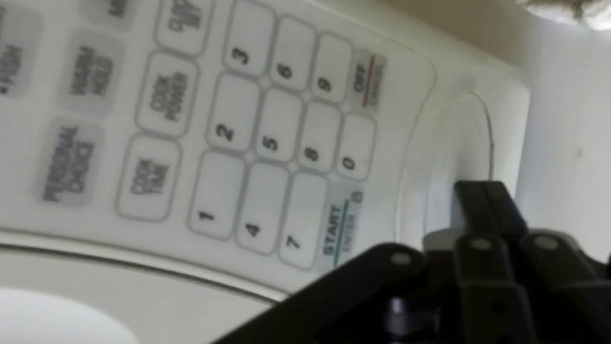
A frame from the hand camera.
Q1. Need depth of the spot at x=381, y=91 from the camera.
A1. about 163 millimeters

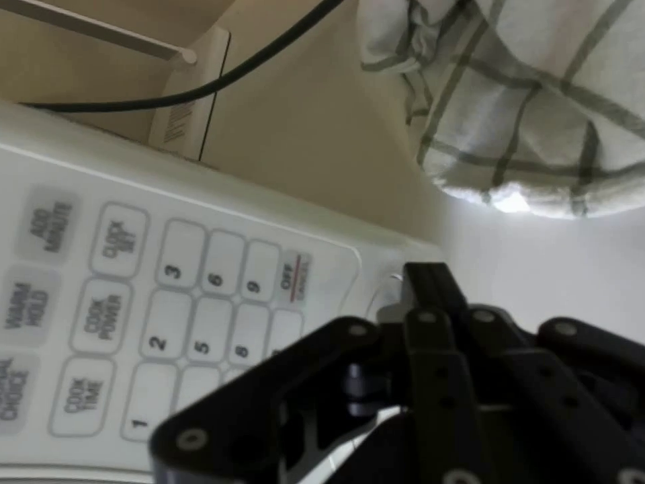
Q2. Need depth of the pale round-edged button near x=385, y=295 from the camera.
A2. about 177 millimeters

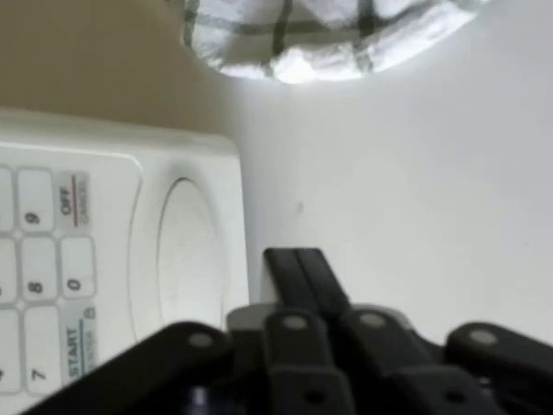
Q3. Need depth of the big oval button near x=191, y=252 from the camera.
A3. about 218 millimeters

